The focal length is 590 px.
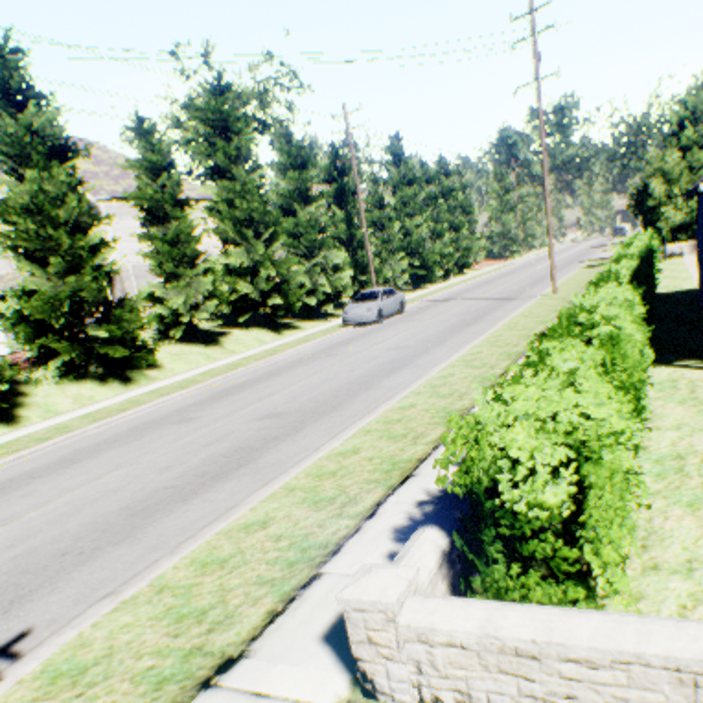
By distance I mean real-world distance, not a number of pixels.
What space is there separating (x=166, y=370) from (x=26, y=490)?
13.0m

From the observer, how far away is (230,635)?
5.05 meters

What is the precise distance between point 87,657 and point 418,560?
3.26 m

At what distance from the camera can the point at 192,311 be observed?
26329mm

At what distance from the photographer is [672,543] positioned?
5.34 metres

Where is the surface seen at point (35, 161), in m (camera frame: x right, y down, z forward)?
(-10.10, -5.92, 20.76)

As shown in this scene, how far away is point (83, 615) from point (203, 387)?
1449 centimetres

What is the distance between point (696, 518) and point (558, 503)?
307cm

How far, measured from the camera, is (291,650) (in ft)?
15.3

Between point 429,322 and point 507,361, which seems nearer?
point 507,361

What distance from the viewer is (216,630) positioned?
519 centimetres

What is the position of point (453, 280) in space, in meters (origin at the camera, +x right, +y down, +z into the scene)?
(9.49, -6.16, 55.21)

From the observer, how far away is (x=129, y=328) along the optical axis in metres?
22.1

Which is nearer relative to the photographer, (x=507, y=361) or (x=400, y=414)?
(x=400, y=414)

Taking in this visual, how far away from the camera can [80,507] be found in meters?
9.90

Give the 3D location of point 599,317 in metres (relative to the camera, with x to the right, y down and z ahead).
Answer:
(3.96, -0.50, 9.38)

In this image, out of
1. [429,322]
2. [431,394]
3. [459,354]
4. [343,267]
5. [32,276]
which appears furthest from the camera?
[343,267]

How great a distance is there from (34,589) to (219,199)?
1023 inches

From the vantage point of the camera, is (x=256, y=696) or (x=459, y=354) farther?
(x=459, y=354)

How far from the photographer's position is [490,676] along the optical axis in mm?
3481

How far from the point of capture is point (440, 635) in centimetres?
356

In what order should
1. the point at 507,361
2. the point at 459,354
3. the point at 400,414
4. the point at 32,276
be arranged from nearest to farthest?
the point at 400,414
the point at 507,361
the point at 459,354
the point at 32,276

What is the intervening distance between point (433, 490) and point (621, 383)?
2.93m
